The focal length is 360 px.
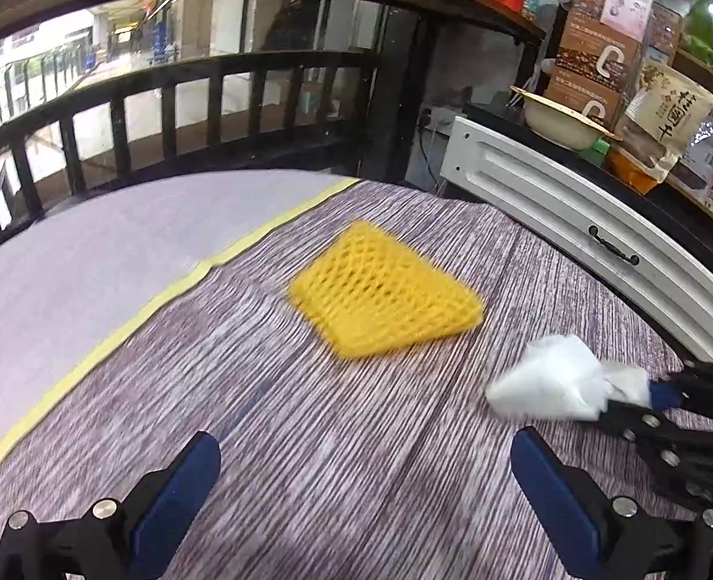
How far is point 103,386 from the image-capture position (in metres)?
0.150

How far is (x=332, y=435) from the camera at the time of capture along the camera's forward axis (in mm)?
153

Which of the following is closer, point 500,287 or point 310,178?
point 500,287

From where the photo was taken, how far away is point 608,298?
10.53 inches

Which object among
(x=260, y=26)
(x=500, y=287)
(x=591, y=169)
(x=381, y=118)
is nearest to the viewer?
(x=500, y=287)

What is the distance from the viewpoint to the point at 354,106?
1207 mm

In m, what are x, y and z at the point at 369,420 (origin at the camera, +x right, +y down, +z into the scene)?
(0.006, 0.060, 0.162)

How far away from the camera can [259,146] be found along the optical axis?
107.4 centimetres

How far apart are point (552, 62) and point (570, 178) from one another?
41.9cm

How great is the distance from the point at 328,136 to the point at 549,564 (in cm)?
133.7

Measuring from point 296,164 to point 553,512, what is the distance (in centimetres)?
126.3

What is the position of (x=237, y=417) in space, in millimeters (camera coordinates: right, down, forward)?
(-55, 57, 153)

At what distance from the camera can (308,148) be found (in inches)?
47.51

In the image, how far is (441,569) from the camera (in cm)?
11.0

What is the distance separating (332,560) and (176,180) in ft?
1.120

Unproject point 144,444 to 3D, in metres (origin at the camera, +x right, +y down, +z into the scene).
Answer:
(-0.098, 0.067, 0.133)

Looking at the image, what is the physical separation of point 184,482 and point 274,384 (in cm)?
8.9

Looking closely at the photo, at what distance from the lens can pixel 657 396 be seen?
0.460ft

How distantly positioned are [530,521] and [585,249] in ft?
1.964

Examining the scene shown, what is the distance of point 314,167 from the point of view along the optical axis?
1260mm

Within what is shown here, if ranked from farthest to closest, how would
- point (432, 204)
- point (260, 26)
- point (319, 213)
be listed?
point (260, 26)
point (432, 204)
point (319, 213)

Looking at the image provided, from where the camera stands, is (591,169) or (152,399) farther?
(591,169)

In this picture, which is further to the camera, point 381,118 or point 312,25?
point 381,118
